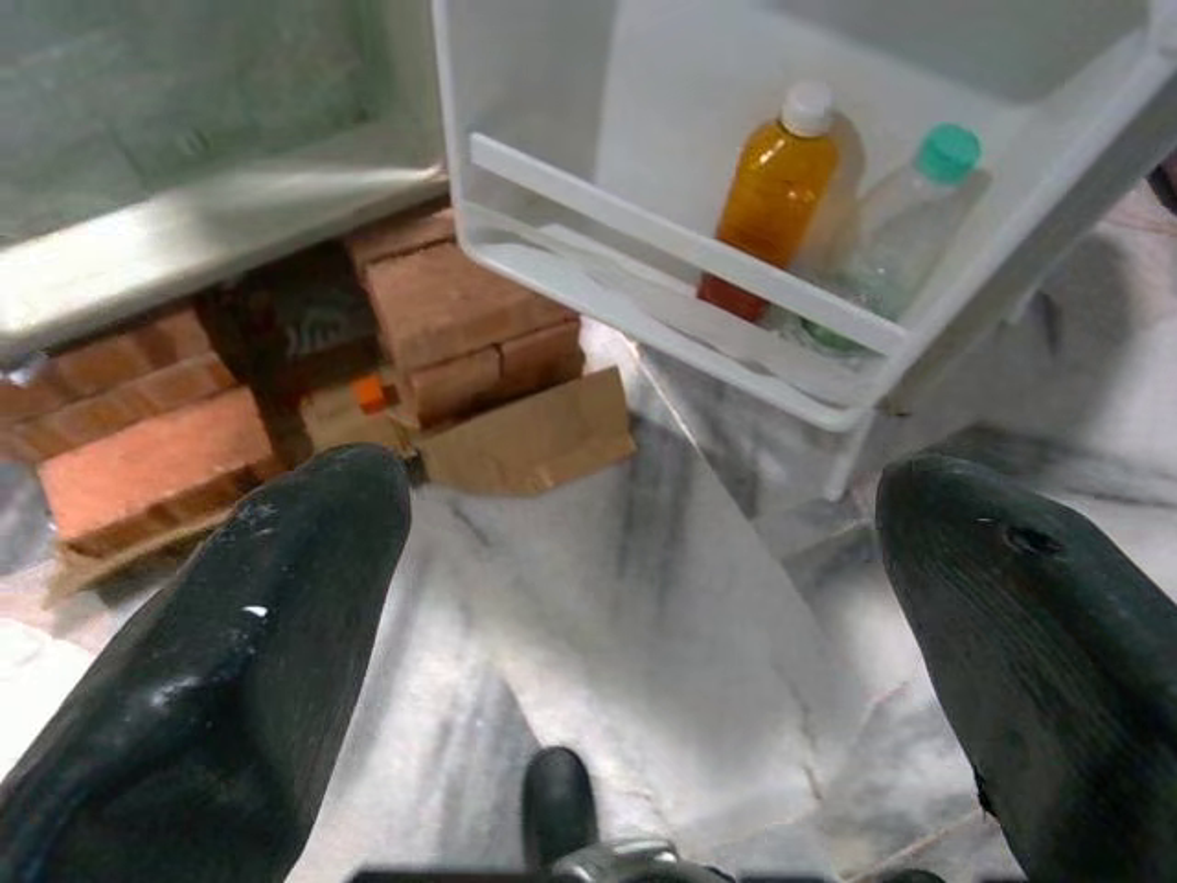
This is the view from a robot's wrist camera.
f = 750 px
Question: Can you estimate how wide the white cap actually is in centimetres?
Answer: 2.8 centimeters

Question: Between the orange bottle located at (786, 166) and the white cap located at (806, 111), what's the distance in centimetres?
Answer: 3.3 centimeters

Question: Give me the range from the camera to the orange bottle. I need it in centimetres.
Answer: 45.5 centimeters

